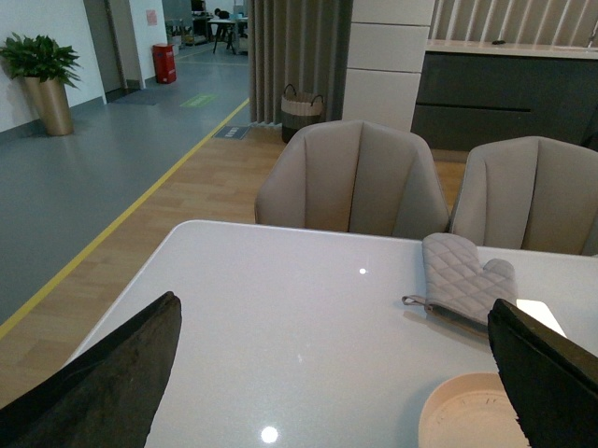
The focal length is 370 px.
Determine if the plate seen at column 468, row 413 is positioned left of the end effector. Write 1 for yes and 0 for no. 0
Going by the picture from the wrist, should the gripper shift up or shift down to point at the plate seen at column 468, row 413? down
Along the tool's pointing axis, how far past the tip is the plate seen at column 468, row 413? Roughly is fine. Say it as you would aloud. twenty centimetres
